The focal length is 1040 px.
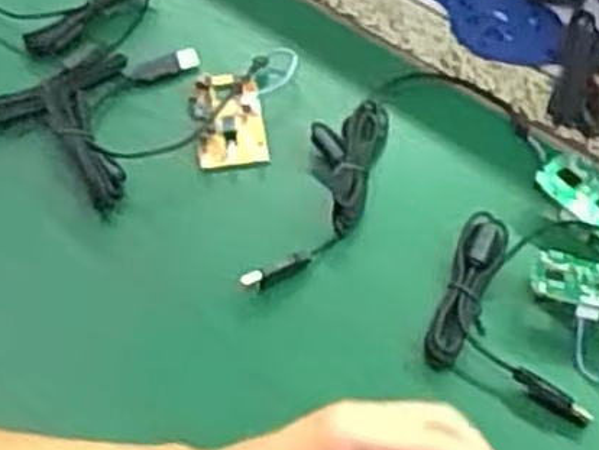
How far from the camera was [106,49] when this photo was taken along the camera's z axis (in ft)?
2.417

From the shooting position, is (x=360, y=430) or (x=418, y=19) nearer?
(x=360, y=430)

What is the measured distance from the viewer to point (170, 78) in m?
0.725

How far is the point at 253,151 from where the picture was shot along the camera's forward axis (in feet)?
2.255

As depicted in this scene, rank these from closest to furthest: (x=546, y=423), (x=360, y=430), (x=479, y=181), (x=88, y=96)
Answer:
(x=360, y=430) → (x=546, y=423) → (x=479, y=181) → (x=88, y=96)

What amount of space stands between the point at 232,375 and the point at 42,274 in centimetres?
14.4

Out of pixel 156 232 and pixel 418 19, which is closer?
pixel 156 232

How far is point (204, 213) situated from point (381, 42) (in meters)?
0.192

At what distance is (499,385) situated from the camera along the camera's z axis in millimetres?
581

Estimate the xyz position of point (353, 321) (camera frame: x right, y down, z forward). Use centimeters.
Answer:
(3.2, 5.7, 61.2)

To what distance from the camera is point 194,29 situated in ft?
2.488

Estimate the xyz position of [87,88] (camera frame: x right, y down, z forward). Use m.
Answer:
(-0.148, -0.095, 0.725)

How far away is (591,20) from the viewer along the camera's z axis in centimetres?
74.4

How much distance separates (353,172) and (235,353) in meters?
0.134

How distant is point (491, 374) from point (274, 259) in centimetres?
14.5

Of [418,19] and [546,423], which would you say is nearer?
[546,423]

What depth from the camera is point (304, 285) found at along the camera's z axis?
634mm

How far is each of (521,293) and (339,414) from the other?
0.610 feet

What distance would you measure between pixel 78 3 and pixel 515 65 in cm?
32.3

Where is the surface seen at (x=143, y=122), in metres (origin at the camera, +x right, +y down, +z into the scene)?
(-0.108, -0.071, 0.718)

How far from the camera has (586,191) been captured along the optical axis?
0.638 metres

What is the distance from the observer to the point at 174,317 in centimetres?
63.3

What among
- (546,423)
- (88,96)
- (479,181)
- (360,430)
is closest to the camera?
(360,430)
